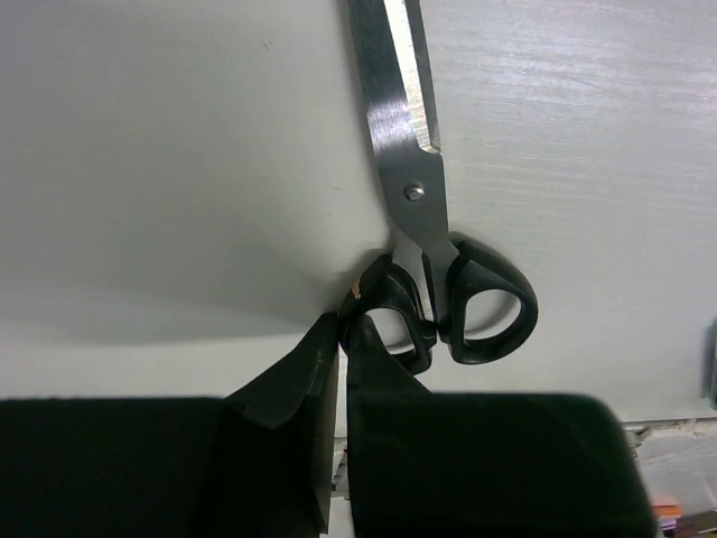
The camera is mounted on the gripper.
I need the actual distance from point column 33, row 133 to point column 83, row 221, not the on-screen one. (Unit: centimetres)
2.4 centimetres.
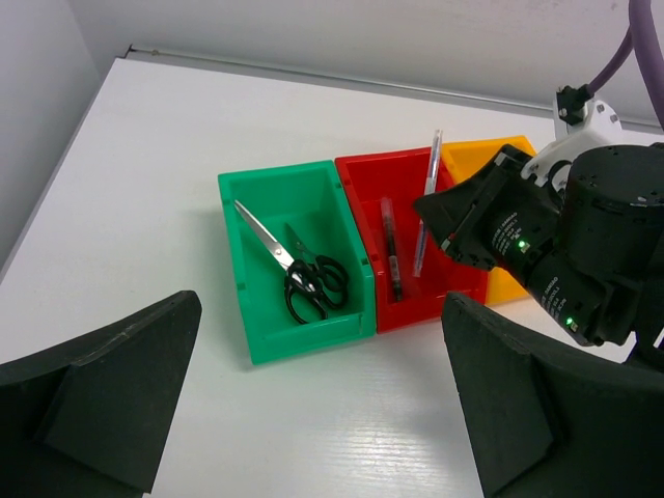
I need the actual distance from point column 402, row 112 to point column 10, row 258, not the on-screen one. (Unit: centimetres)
50.0 centimetres.
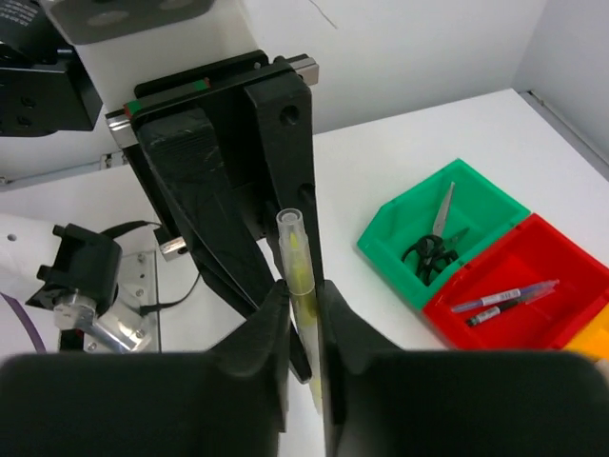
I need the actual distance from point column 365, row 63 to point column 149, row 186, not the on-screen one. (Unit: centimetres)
61.7 centimetres.
